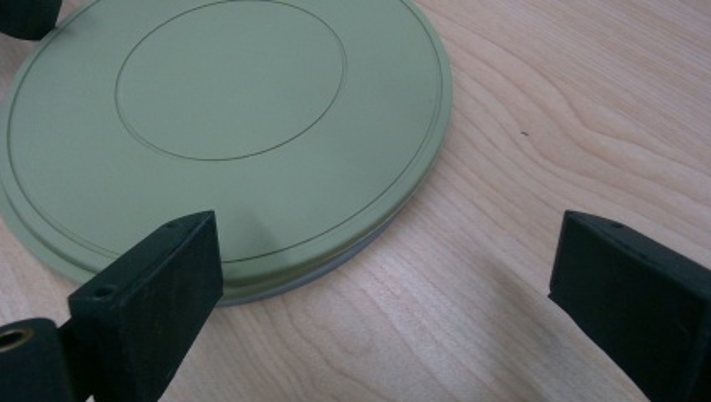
Out of the spot at pixel (153, 257) and the spot at pixel (685, 211), which is closer in?
The spot at pixel (153, 257)
Out of the spot at pixel (346, 175) and the spot at pixel (527, 47), which is closer in?
The spot at pixel (346, 175)
Out of the spot at pixel (411, 310) and the spot at pixel (589, 262), which is closer in?
The spot at pixel (589, 262)
Determine whether the spot at pixel (455, 312) is located at a distance greater than 20 cm from the camera. Return a boolean.
False
Give an estimate of the distance between the spot at pixel (589, 262) and the spot at pixel (346, 175).
Approximately 7 cm
